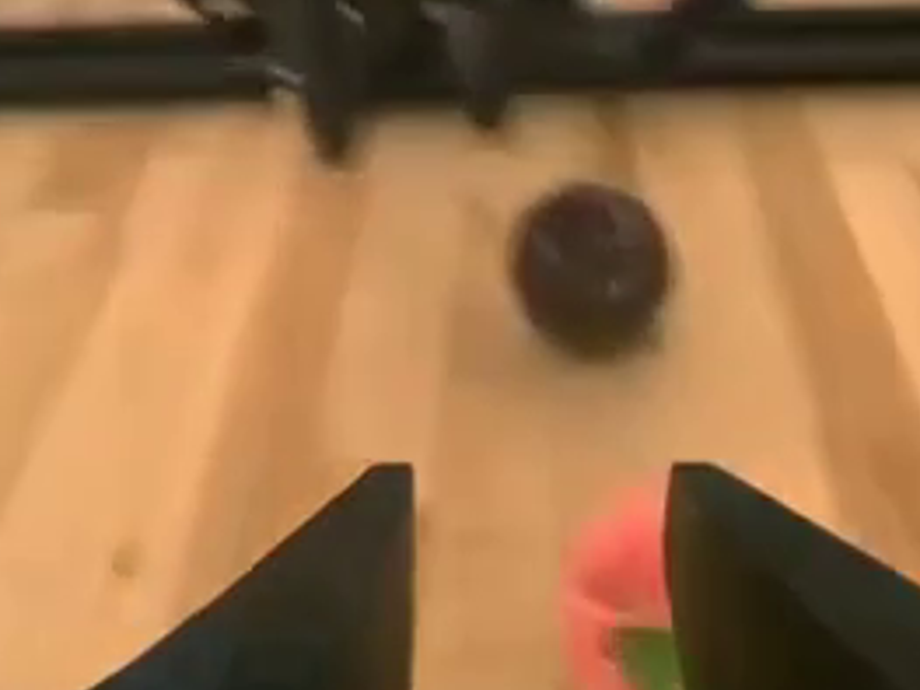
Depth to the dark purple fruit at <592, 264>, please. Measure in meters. 0.437
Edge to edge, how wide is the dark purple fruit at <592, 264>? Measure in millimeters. 61
